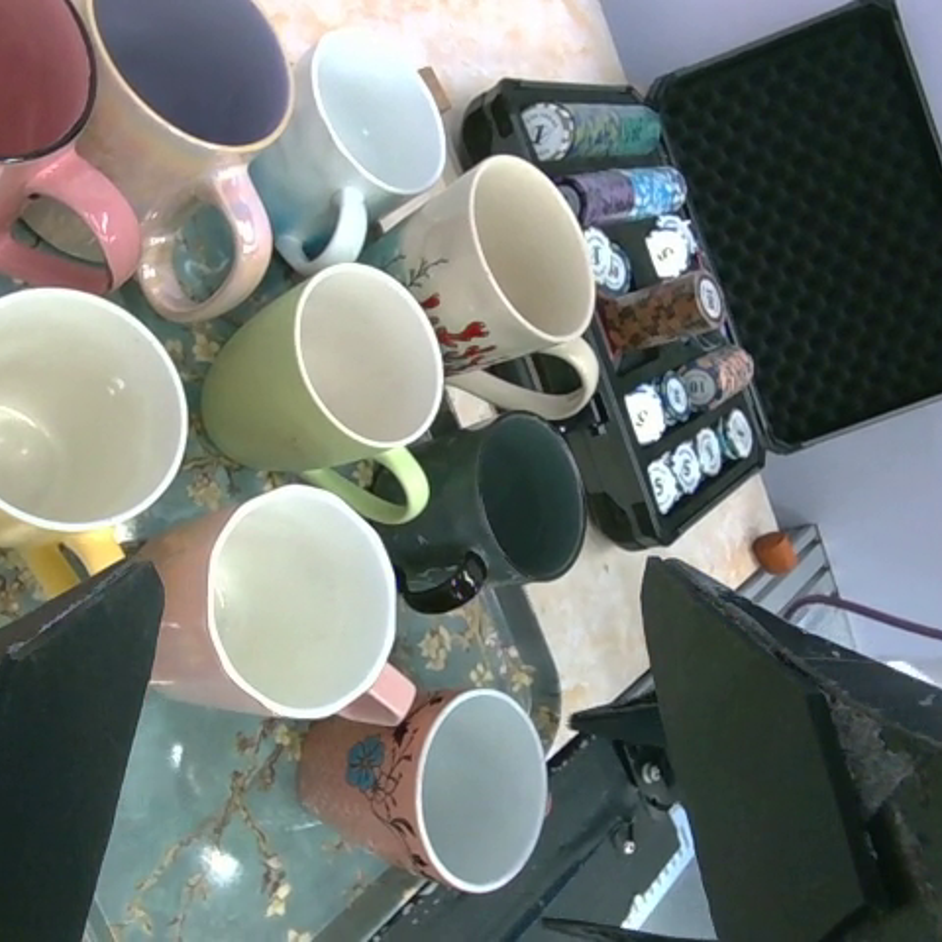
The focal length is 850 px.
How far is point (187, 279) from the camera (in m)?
0.396
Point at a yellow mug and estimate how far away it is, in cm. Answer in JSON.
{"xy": [46, 430], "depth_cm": 35.6}
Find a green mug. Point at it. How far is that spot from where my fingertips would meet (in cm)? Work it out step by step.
Where the fingertips would meet: at (398, 581), depth ≈ 14.9 cm
Green mug: at (346, 373), depth ≈ 40.1 cm
Forward = object depth - fingertip depth = 40.1 - 14.9 = 25.2 cm
Right of the fingertips ≈ -2.5 cm
Down from the fingertips ≈ -6.5 cm
Total distance = sqrt(forward^2 + right^2 + down^2) = sqrt(25.2^2 + (-2.5)^2 + (-6.5)^2) = 26.1 cm
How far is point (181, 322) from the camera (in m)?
0.383
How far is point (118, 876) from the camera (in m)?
0.353
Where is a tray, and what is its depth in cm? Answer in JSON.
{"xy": [226, 868], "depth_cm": 38.4}
